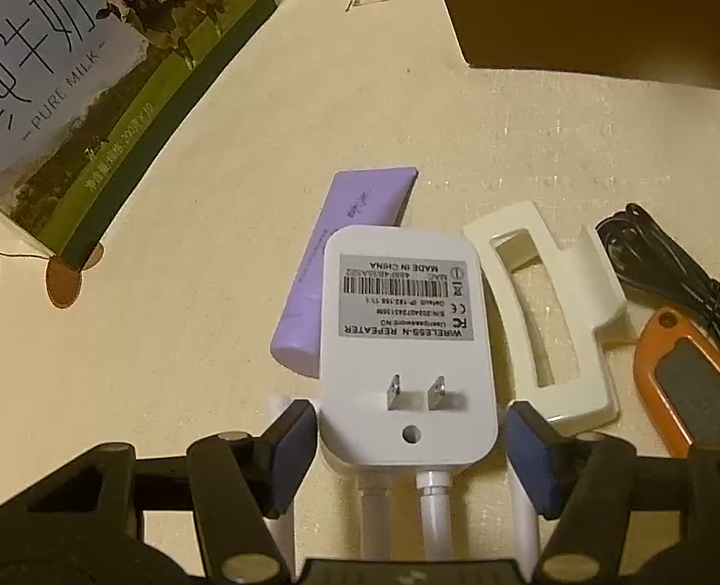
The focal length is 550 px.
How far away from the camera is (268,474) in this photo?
0.106 metres

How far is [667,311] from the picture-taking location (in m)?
0.168

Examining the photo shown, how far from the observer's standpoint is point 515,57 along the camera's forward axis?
0.868ft

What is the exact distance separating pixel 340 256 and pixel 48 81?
9.66 inches

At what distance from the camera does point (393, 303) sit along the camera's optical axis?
16.8cm

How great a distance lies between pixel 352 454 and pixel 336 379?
22mm

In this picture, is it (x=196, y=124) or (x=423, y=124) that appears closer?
(x=423, y=124)

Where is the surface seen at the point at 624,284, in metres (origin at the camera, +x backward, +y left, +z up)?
(-0.193, -0.101, 0.003)

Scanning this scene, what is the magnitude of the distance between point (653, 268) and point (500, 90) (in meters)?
0.142

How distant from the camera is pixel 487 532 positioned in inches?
6.83

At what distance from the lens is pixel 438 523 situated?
0.147 m

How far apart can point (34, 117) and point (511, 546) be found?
0.337 metres

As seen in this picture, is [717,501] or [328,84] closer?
[717,501]

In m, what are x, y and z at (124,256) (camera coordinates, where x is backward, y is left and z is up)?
(-0.326, 0.151, 0.022)

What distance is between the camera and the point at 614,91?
241mm

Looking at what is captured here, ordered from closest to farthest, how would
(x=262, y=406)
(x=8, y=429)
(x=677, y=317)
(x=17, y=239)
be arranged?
(x=677, y=317) → (x=262, y=406) → (x=8, y=429) → (x=17, y=239)

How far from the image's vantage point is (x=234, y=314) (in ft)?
0.872

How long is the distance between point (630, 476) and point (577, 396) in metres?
0.079

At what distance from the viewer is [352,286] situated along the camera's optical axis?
0.170 m

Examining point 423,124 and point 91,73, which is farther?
point 91,73

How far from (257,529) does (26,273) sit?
1.286ft

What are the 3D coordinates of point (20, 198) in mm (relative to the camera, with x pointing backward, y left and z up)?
(-289, 212, 56)

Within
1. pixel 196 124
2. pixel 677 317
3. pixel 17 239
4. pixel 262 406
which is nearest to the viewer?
pixel 677 317
